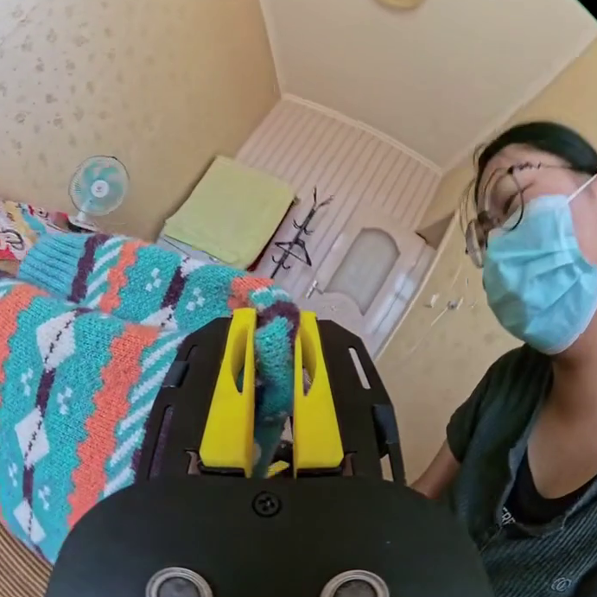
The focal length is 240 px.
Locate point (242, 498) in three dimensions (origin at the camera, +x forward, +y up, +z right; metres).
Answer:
(0.043, -0.046, -0.012)

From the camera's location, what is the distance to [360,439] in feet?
0.213

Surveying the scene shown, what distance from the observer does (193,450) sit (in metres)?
0.057

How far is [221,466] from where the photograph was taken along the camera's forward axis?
56 millimetres

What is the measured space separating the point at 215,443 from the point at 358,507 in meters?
0.043

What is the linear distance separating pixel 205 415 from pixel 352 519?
0.052m

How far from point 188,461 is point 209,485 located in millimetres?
14

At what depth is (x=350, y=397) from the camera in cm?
7.8

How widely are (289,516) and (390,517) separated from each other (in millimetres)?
24

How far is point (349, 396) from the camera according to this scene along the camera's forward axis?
0.079 m

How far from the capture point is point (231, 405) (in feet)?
0.234

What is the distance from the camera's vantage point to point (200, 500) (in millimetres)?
41

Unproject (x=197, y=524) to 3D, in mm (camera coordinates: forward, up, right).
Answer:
(36, -50, -21)

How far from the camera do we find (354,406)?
0.075 meters

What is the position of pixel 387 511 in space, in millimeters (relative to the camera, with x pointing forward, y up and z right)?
(42, -49, 22)

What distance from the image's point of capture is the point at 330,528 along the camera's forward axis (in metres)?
0.039
